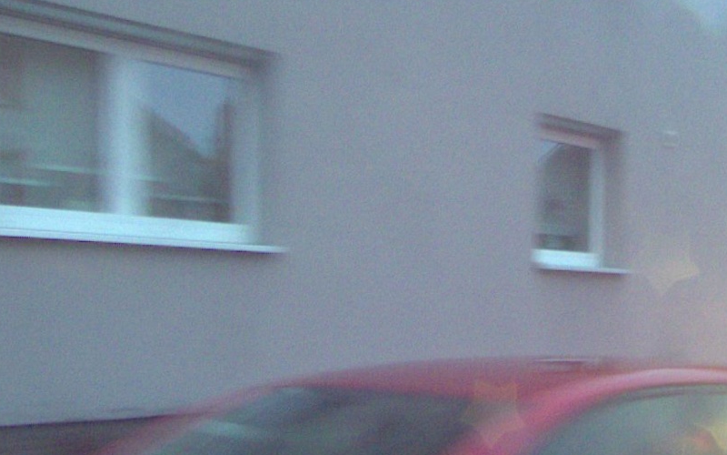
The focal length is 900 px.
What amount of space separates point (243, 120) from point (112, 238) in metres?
1.38

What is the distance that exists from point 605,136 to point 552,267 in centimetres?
164

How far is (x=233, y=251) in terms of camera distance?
237 inches

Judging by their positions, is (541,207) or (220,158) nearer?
(220,158)

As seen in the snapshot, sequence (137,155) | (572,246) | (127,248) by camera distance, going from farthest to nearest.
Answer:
(572,246)
(137,155)
(127,248)

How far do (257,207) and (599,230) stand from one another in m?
3.84

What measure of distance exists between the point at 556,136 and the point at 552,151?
13.5 inches

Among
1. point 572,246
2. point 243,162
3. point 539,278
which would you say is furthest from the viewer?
point 572,246

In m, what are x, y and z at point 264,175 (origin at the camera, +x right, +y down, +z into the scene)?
(-0.69, -0.34, 6.42)

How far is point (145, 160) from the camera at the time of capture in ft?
20.1

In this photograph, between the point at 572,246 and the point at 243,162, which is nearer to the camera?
the point at 243,162

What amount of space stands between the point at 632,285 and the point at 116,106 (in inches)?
201

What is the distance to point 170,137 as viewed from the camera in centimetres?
637

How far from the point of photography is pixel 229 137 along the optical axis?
6592mm

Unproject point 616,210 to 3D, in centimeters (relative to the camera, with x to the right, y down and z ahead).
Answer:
(244, -15, 870)

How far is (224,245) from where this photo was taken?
5.94m

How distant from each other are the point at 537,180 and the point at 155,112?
3.92 meters

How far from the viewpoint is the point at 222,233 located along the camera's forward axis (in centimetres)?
625

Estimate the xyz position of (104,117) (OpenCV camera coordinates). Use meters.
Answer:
(-1.65, -0.66, 5.90)

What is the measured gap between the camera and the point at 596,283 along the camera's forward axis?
832 cm

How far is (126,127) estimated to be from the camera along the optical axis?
5920 mm

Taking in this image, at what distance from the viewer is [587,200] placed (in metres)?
9.00
